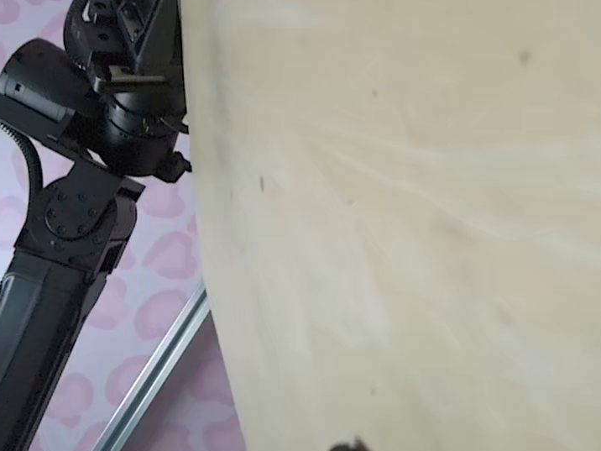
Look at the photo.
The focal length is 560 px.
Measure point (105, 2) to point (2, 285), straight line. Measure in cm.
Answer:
20.9 cm
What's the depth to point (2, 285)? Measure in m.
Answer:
0.502 m
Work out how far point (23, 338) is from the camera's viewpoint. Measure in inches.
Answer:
19.7 in
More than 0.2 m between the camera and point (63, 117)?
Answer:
yes
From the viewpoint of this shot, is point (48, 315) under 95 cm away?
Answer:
yes
